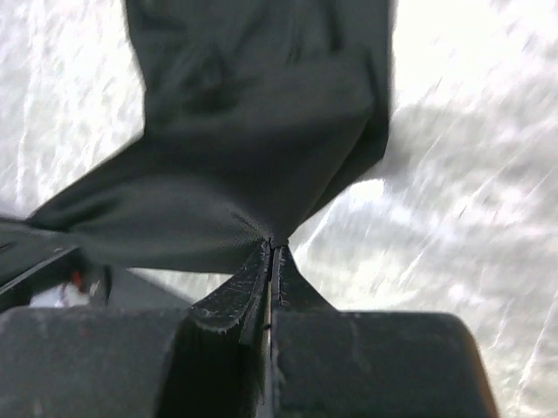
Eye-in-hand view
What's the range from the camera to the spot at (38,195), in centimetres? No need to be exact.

roughly 50 cm

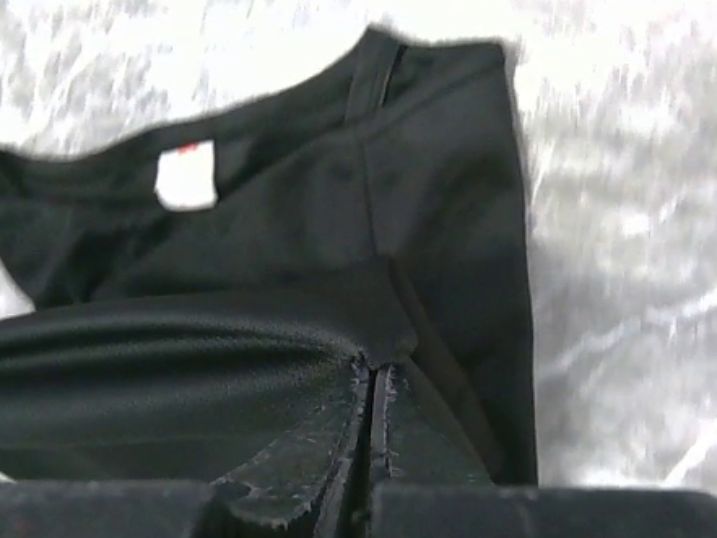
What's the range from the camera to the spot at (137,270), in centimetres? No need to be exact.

roughly 30 cm

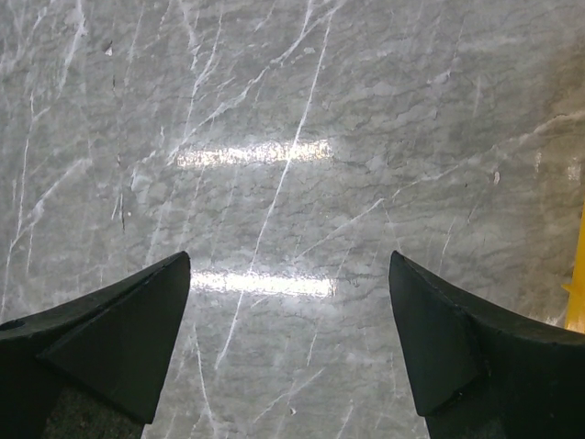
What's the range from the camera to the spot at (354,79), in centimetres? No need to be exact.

roughly 28 cm

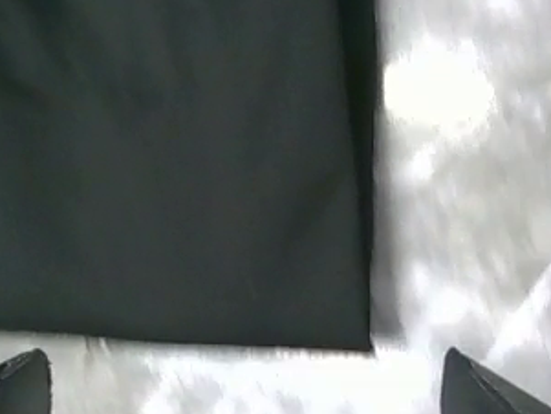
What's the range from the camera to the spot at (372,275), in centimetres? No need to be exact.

roughly 27 cm

